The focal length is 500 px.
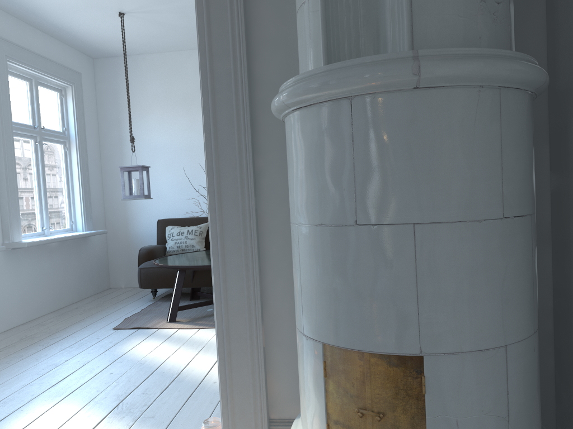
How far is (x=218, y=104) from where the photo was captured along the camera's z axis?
70.5 inches

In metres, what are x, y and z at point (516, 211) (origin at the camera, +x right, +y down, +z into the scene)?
(0.57, -0.03, 1.22)

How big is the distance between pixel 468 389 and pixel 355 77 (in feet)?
2.58

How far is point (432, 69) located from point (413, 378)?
0.72 metres

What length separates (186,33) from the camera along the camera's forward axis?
208 inches

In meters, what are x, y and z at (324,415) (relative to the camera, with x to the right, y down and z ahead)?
(0.10, 0.52, 1.34)

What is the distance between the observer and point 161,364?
316cm

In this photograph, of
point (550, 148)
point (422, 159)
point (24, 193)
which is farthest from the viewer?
point (24, 193)

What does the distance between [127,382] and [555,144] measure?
8.14 feet

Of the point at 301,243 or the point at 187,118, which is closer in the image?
the point at 301,243

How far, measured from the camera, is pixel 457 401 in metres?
1.19

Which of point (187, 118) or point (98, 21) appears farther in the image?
point (187, 118)

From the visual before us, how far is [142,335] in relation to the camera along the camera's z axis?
3.88 m

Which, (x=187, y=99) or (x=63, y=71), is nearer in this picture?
(x=63, y=71)

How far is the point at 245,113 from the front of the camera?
5.83 ft

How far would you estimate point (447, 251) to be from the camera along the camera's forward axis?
45.9 inches

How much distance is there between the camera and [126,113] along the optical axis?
6.00m

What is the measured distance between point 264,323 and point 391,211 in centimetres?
87

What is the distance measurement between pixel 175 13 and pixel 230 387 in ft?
13.0

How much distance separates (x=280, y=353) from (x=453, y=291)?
0.88 m

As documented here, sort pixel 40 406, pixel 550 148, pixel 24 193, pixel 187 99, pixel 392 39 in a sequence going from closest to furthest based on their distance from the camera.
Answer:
pixel 392 39 < pixel 550 148 < pixel 40 406 < pixel 24 193 < pixel 187 99

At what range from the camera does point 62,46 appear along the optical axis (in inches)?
210

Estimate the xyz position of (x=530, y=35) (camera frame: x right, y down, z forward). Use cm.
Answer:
(84, -65, 170)
